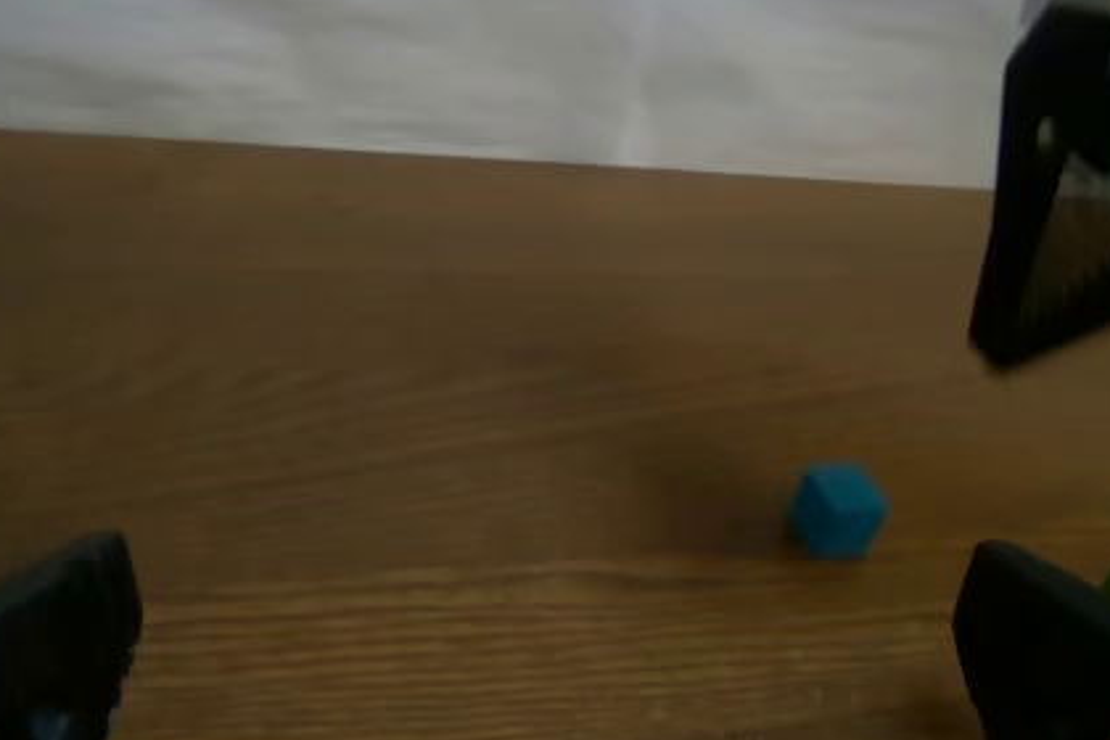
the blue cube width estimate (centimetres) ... 4
